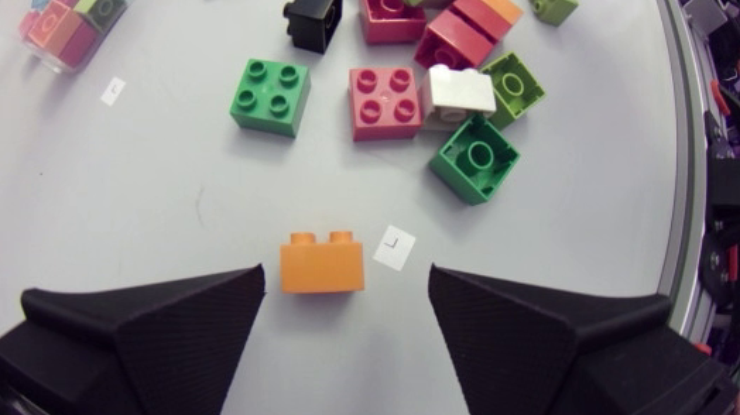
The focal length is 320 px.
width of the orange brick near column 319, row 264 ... 1.9 cm
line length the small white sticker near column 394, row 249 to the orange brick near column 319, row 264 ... 4.8 cm
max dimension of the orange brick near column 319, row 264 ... 3.1 cm
